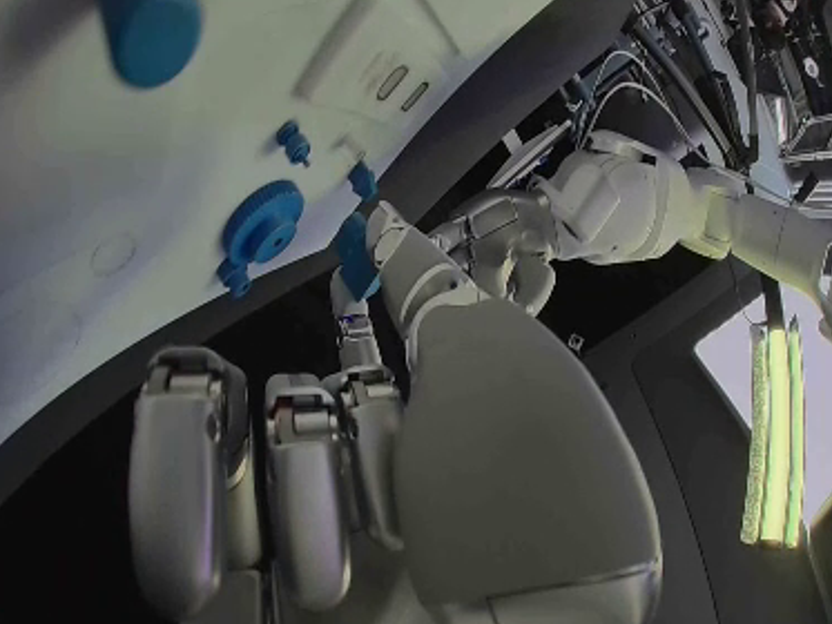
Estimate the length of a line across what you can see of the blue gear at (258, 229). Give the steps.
Physical size ≈ 5.8 cm
Opposite edges: (229, 260), (298, 190)
Size in the image = √((298 − 229)² + (260 − 190)²) = 98 px
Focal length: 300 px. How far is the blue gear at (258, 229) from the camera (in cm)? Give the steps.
Depth = focal length × physical size / size in the image = 300 × 5.8 / 98 = 17.8 cm
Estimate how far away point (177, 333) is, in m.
0.211
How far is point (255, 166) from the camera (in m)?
0.137
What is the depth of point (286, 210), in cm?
18.0
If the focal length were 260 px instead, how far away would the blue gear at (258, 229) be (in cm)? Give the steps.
Depth = focal length × physical size / size in the image = 260 × 5.8 / 98 = 15.4 cm
